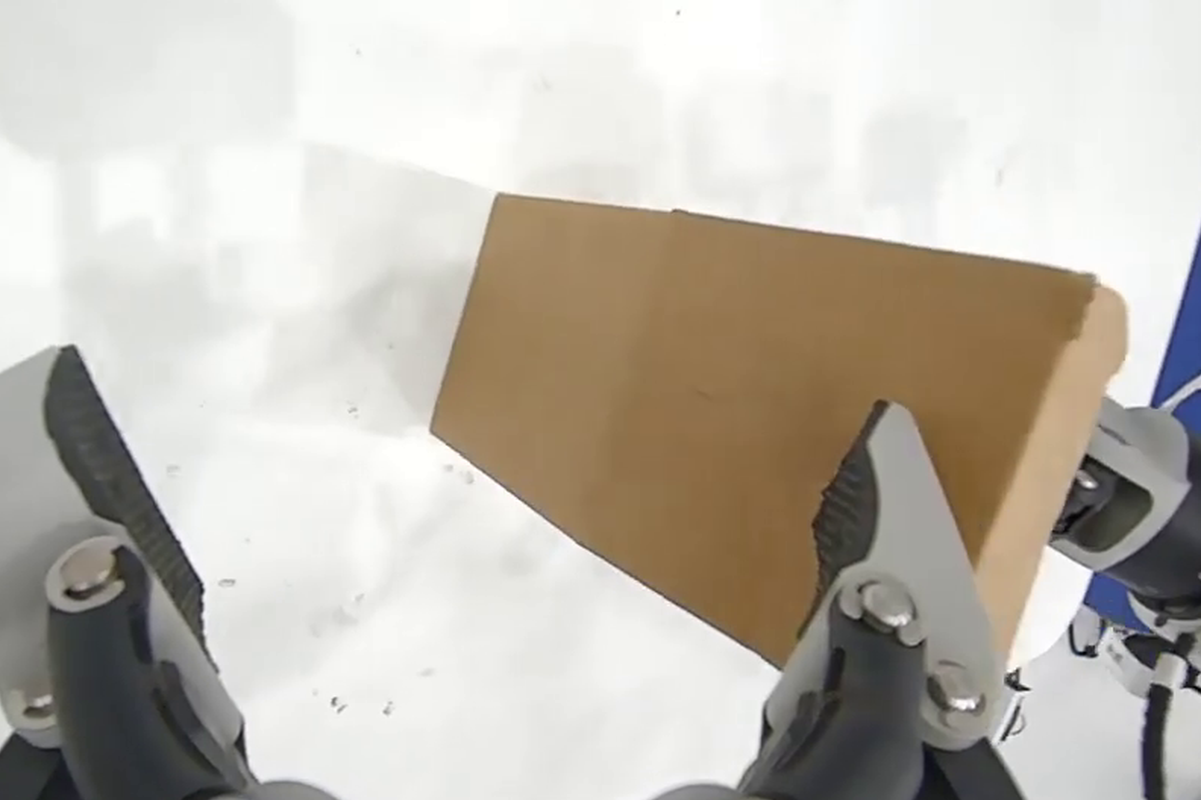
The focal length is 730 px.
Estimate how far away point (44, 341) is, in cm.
17.1
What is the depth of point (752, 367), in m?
0.143
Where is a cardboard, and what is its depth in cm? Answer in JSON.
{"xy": [663, 379], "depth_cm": 15.9}
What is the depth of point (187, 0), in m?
0.167
